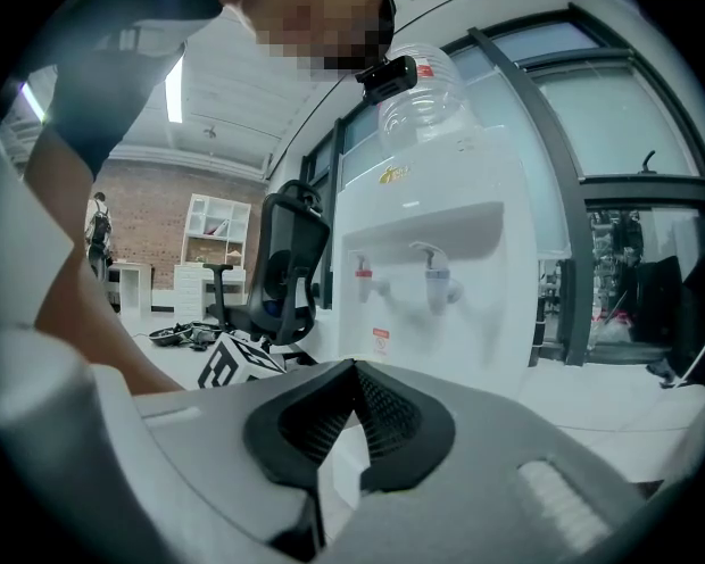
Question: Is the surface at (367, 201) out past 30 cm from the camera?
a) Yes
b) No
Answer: b)

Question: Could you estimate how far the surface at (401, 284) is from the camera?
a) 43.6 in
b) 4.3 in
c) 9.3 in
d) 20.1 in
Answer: c)

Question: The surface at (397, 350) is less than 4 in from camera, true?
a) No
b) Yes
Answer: a)

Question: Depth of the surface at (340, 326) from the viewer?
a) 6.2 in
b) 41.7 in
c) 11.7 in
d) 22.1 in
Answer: c)

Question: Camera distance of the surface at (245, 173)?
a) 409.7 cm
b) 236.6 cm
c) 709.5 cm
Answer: b)

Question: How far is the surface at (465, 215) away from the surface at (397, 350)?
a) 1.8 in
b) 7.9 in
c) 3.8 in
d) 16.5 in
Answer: b)

